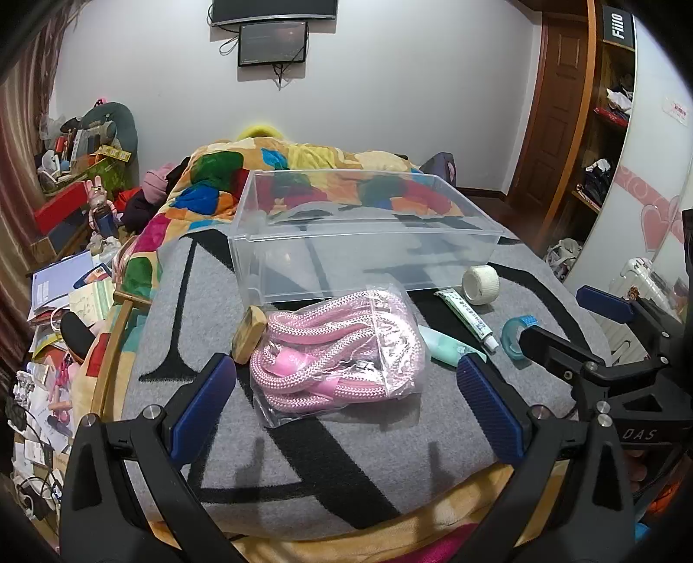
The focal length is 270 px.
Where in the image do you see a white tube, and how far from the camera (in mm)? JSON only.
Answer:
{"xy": [470, 316], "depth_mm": 224}

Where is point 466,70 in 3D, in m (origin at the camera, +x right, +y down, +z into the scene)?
(0.892, -1.554, 1.364)

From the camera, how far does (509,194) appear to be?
6.897 ft

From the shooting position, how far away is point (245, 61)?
3.448 feet

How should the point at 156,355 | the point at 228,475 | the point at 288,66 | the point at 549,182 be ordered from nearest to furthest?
1. the point at 228,475
2. the point at 156,355
3. the point at 288,66
4. the point at 549,182

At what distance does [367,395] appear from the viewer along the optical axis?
0.15 metres

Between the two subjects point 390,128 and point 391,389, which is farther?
point 390,128

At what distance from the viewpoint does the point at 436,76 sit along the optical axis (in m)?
1.39

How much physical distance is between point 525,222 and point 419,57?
160.3cm

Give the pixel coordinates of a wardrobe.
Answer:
(607, 130)

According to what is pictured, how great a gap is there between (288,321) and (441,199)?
0.27 metres

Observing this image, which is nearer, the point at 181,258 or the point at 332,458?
the point at 332,458

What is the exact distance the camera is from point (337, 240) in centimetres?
20.0

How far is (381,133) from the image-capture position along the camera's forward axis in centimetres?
164.8

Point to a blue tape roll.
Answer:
(516, 338)

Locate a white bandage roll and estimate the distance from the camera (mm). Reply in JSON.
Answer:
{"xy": [480, 286], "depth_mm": 233}

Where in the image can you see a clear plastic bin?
(347, 260)

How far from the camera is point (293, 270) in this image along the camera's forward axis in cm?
21.2

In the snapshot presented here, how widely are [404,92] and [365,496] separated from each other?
6.500 feet

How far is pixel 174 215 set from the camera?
1.781 ft

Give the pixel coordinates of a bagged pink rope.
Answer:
[334,351]

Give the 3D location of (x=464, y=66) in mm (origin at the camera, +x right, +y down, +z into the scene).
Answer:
(864, -1567, 1338)

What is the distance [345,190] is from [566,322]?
0.33 m
